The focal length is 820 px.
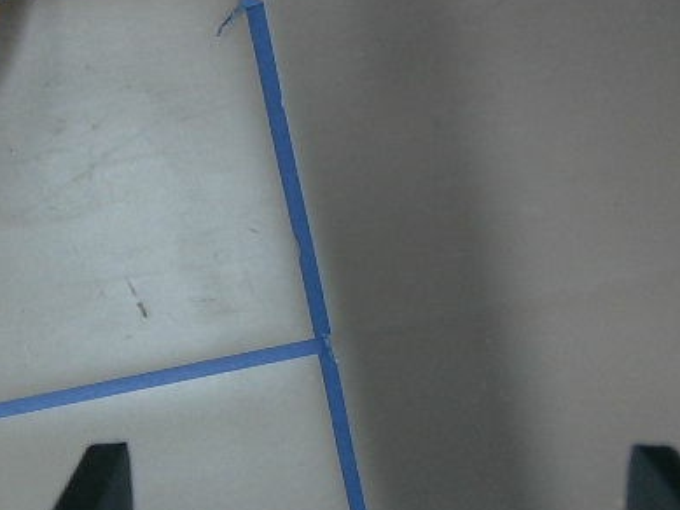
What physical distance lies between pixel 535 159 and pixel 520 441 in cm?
18.0

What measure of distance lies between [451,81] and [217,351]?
20.9cm

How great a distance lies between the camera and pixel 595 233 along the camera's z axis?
482mm

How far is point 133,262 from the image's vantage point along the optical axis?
0.468m

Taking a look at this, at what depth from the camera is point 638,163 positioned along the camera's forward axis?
47.0 cm

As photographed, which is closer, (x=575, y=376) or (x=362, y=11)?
(x=362, y=11)

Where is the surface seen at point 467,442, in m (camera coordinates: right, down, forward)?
(0.079, 0.117, 0.521)

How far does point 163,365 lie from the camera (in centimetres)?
49.0

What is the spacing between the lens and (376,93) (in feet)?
1.465

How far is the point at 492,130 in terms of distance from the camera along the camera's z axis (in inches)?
18.02

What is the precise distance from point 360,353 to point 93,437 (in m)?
0.172

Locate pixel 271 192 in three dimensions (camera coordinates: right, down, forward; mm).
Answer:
(-39, -35, 461)

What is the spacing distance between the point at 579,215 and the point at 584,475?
173 mm

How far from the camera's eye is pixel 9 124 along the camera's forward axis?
17.22 inches

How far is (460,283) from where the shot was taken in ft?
1.595

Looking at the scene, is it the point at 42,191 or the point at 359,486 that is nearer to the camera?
the point at 42,191

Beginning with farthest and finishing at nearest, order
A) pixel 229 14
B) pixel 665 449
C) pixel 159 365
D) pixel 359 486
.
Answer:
pixel 359 486 > pixel 159 365 > pixel 229 14 > pixel 665 449

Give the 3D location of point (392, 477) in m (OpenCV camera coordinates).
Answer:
(0.033, 0.140, 0.525)

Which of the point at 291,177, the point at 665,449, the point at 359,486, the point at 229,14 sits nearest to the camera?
the point at 665,449

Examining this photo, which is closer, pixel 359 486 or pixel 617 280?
pixel 617 280

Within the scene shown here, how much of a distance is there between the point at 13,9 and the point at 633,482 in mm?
394

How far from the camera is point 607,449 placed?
53.0 centimetres
